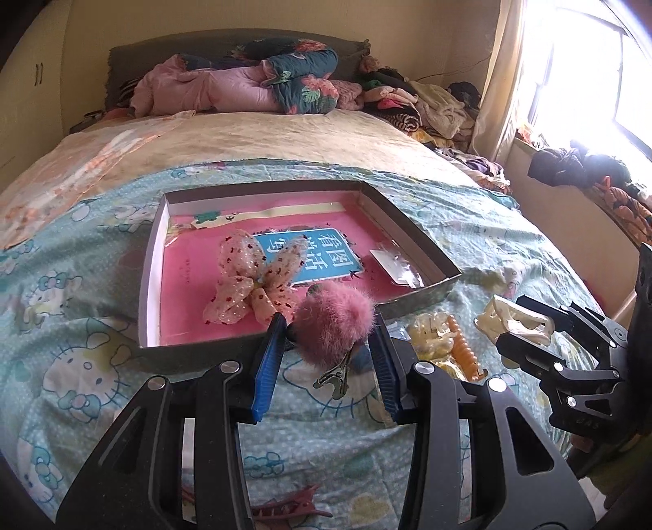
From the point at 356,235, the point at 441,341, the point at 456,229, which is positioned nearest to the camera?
the point at 441,341

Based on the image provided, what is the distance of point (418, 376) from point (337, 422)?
0.367 ft

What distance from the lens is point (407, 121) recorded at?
143.6cm

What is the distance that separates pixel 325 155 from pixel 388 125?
83.0cm

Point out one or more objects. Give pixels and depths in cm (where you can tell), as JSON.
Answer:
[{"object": "Hello Kitty bedspread", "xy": [82, 367]}, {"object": "pink fluffy pom-pom hair clip", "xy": [334, 322], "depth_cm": 10.1}, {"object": "shallow grey box", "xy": [424, 300], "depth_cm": 23.0}, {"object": "small clear packet", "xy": [397, 265]}, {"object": "spotted fabric bow", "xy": [253, 281], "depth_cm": 20.9}]

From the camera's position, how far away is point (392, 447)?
13.9cm

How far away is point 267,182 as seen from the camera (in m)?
0.330

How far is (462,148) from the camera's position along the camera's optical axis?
159.2 cm

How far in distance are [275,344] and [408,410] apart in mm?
58

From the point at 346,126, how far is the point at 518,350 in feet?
3.449

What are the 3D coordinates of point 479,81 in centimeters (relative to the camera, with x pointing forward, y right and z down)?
(142.6, 130.9, -151.7)

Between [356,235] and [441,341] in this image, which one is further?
[356,235]

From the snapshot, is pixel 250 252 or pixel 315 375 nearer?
pixel 315 375

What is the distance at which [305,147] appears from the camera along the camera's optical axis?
0.593 metres

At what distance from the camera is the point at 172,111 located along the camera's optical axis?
2.997 ft

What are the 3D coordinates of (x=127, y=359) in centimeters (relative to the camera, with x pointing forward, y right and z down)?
(14.2, -15.9, 8.0)

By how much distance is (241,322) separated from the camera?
0.628 feet

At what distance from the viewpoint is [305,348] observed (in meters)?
0.103
